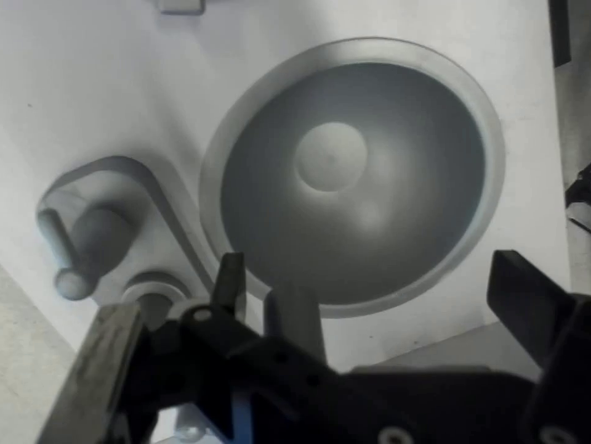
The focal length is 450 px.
I need the actual distance from the spot at (359,176) to the spot at (277,267), not the on-screen one. Tell me briefly. Answer: roughly 73 mm
what is distance of the spot at (344,385) to the camera
Tell me briefly. Answer: Looks like 83 mm.
Where in the image do you see a round sink, and how far from the camera (in mm)? (Use "N/A" if it's out of view.) Answer: (412,185), 269 mm
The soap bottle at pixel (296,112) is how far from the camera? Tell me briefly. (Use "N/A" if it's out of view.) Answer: N/A
